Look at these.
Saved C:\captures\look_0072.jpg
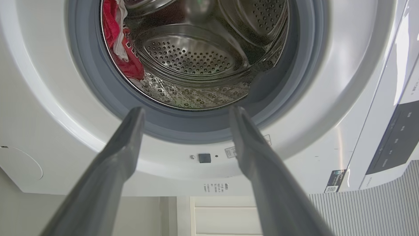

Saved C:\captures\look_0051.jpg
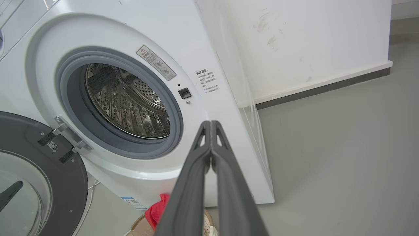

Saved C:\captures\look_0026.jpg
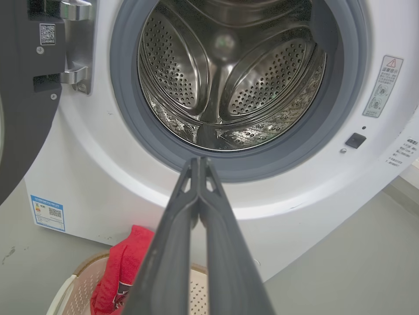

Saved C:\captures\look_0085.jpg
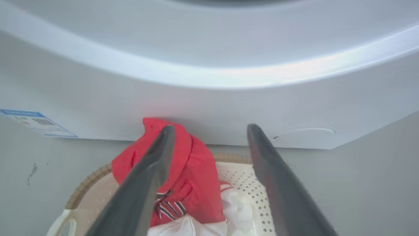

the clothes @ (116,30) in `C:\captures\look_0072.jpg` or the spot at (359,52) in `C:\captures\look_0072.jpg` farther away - the clothes @ (116,30) in `C:\captures\look_0072.jpg`
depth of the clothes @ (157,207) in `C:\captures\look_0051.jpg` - 53 cm
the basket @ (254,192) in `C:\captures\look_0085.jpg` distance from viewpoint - 32 cm
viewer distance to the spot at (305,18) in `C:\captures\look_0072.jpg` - 27 cm
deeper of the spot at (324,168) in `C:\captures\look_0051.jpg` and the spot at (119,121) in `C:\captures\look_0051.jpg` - the spot at (119,121) in `C:\captures\look_0051.jpg`
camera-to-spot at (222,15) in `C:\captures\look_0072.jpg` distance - 62 cm
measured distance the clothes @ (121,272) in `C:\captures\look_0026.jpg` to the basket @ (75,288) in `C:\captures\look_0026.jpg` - 8 cm
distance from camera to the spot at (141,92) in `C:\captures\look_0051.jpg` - 86 cm
